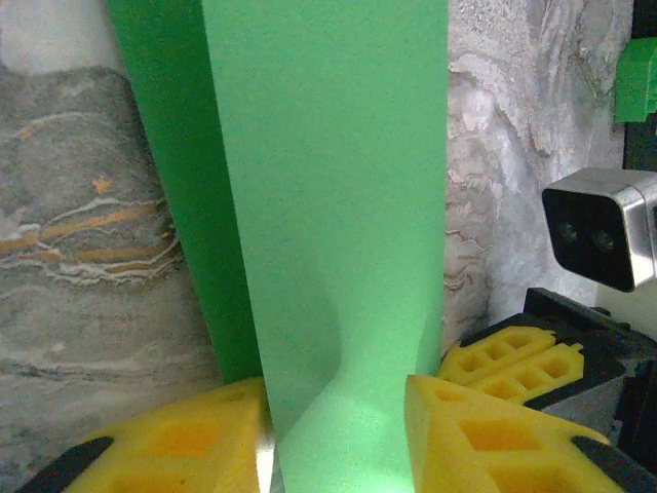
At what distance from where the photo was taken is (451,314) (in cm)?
17.4

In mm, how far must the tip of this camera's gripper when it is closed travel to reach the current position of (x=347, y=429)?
14

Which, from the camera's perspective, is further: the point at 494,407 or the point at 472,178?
the point at 472,178

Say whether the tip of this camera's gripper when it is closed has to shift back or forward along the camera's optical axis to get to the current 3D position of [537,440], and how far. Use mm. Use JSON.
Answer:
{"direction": "back", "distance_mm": 29}

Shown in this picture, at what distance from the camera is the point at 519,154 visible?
0.191 m

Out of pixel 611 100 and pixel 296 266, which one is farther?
pixel 611 100

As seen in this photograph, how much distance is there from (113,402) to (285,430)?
0.035m

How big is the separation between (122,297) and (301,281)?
0.033 meters

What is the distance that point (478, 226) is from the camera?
0.175 m

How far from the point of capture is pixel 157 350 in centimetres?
8.1

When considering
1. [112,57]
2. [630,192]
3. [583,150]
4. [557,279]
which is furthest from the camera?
[557,279]

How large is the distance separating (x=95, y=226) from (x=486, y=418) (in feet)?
0.247

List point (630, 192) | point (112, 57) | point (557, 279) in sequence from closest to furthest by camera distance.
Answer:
1. point (112, 57)
2. point (630, 192)
3. point (557, 279)

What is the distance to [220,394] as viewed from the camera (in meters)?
0.080

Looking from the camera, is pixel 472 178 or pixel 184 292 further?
pixel 472 178

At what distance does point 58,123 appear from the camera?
61 mm

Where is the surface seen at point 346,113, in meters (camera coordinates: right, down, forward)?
(0.002, -0.025, 0.074)

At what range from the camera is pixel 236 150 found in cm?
6.1

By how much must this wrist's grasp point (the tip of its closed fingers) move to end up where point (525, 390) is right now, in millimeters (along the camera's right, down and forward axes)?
(67, 16, 50)

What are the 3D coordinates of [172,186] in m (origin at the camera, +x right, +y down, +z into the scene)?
(-0.028, -0.011, 0.071)

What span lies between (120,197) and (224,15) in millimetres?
35

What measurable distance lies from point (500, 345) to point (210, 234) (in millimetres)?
141

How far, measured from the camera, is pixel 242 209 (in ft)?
0.214

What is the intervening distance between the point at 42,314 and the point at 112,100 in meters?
0.037

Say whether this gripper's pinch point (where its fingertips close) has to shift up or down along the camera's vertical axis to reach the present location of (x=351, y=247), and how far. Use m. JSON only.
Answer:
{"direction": "up", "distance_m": 0.035}

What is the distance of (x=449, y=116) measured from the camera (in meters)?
0.139

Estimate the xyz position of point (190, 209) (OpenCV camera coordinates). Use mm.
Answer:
(-26, -7, 73)
